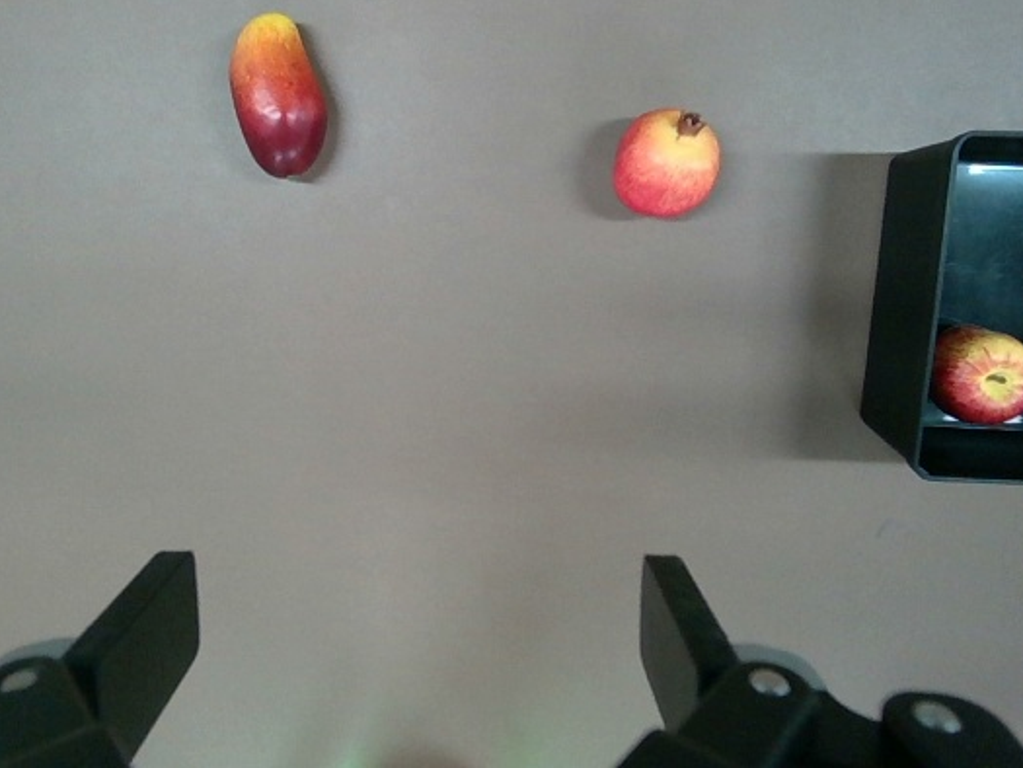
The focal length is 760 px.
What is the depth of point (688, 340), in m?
0.62
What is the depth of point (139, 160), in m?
0.62
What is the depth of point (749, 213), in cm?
60.5
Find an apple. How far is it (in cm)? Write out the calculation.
Location: (983, 375)
Edges: (986, 330), (986, 423)
Size in pixels = 423 - 330 = 93 px
Actual size ≈ 7.0 cm
Distance = focal length * actual size / size in pixels = 760 * 7.0 / 93 = 57.2 cm
